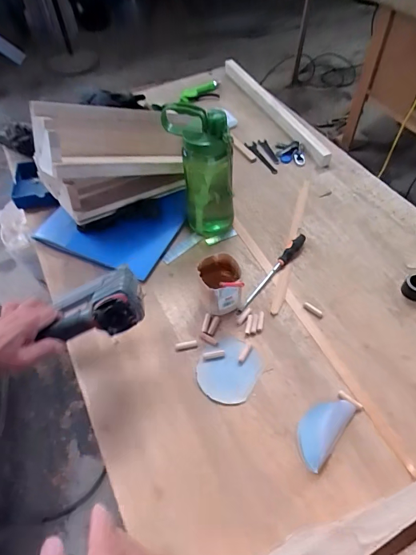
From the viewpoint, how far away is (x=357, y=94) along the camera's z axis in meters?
2.286

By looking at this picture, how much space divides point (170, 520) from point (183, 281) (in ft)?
1.332

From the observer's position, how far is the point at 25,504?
1206mm

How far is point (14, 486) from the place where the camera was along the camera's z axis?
1.223 metres

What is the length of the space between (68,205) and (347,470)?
2.208 feet

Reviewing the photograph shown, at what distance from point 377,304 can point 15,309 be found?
63.2 cm

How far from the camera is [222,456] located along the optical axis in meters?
0.563

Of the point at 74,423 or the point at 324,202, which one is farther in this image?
the point at 74,423

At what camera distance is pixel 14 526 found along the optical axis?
1.179 m

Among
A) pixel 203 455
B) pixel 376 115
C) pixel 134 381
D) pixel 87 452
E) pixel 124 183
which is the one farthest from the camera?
pixel 376 115

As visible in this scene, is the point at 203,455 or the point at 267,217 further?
the point at 267,217

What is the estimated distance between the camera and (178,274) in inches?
30.13

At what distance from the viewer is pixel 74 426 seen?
133.7cm

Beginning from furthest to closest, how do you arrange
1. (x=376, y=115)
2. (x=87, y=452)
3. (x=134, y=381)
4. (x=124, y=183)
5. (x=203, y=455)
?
1. (x=376, y=115)
2. (x=87, y=452)
3. (x=124, y=183)
4. (x=134, y=381)
5. (x=203, y=455)

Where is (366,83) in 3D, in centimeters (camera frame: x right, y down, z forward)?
(92.0, -112.5, 213.3)

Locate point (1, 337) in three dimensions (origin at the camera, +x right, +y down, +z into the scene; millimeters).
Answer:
(-264, 76, 470)

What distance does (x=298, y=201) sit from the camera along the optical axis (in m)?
0.889

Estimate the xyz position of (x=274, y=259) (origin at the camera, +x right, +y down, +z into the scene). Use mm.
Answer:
(139, -38, 774)

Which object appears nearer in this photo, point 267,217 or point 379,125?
point 267,217

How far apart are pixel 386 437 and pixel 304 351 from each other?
0.180 metres

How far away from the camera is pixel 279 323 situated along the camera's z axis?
0.698 metres

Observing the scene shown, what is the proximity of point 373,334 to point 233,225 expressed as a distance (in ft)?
1.217

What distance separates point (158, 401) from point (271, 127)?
794 mm
